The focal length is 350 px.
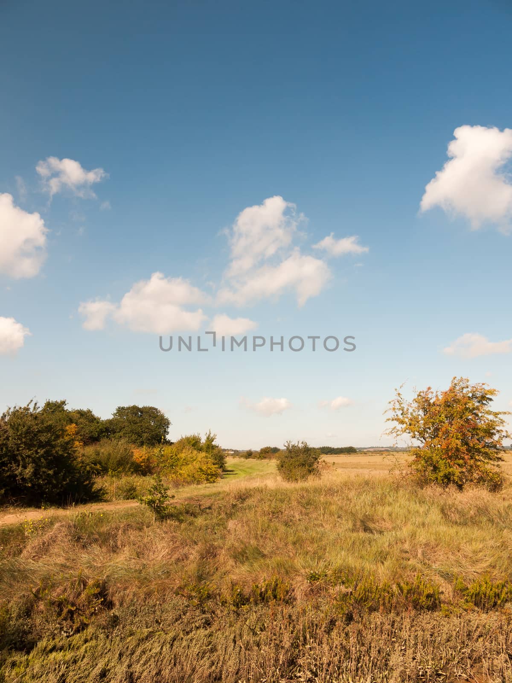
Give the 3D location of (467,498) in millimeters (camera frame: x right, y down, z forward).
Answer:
(7515, 5578, 12281)

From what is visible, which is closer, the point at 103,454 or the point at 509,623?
the point at 509,623

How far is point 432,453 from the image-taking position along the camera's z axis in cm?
1505

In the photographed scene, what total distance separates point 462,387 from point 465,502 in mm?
5843

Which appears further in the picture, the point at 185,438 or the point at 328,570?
the point at 185,438

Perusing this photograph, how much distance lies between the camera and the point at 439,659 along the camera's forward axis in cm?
424

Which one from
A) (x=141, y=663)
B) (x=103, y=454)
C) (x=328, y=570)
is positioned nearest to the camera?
(x=141, y=663)

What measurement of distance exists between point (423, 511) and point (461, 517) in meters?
1.01

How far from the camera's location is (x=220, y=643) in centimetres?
446

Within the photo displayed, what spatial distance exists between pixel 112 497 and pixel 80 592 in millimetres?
11233

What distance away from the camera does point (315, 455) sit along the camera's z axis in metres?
22.7

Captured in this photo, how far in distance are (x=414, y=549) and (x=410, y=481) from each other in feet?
29.0

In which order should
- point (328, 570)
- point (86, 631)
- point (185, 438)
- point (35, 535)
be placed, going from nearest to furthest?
point (86, 631) → point (328, 570) → point (35, 535) → point (185, 438)

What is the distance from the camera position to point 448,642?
4512 mm

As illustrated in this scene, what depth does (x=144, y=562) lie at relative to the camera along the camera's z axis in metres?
7.08

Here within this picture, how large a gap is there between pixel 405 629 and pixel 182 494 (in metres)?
12.8

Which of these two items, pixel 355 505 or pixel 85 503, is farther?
pixel 85 503

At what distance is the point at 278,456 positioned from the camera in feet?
76.4

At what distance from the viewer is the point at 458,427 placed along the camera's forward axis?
15.1 m

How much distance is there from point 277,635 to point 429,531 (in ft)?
18.4

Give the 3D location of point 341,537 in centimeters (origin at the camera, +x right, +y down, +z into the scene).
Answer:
(205, 471, 834)

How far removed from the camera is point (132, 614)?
529 centimetres

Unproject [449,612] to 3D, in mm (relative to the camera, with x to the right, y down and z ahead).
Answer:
(2943, 4109, 5254)
